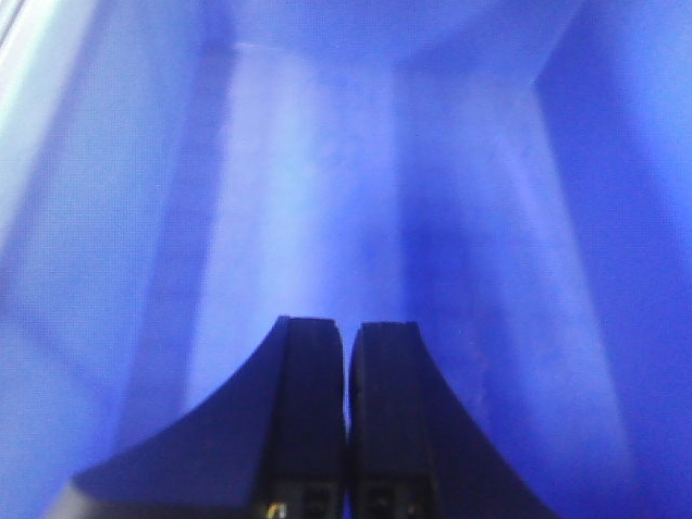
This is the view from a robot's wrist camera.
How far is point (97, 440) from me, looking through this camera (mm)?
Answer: I'd say 282 mm.
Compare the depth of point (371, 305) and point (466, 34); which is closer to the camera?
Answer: I'd say point (371, 305).
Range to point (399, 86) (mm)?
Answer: It's roughly 476 mm from the lens.
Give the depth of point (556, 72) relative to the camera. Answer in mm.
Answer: I'd say 465 mm.
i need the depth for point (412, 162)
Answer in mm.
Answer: I'd say 436 mm.
